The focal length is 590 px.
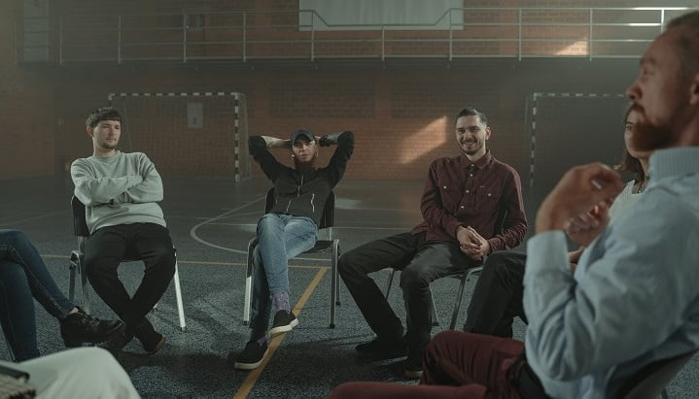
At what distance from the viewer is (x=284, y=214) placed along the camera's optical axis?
3.80 metres

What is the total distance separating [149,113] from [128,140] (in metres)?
1.21

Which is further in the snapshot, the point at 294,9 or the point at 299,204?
the point at 294,9

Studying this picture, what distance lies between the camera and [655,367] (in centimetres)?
100

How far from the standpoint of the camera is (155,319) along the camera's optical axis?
360 centimetres

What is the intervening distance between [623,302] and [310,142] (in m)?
3.23

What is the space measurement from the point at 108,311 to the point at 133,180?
94 cm

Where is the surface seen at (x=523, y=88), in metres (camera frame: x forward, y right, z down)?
(14.20, 4.17, -2.65)

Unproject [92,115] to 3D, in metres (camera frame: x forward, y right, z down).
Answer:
(3.55, -1.54, -0.51)

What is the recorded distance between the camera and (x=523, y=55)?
12898 millimetres

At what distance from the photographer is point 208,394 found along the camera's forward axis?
2523 mm

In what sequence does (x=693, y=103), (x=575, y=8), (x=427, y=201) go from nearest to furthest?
(x=693, y=103) < (x=427, y=201) < (x=575, y=8)

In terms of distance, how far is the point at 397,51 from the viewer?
14148 millimetres

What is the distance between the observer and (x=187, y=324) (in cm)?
353

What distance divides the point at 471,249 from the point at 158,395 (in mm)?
1592

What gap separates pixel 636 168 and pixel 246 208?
7348mm

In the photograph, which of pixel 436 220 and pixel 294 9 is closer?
pixel 436 220

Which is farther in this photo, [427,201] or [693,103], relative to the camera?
[427,201]

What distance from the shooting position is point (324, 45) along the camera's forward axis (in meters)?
14.4

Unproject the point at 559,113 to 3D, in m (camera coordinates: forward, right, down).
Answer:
(14.35, 5.08, -2.09)

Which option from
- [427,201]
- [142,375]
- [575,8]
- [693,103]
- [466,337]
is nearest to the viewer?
[693,103]

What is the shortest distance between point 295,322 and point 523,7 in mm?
12629

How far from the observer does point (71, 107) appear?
1555cm
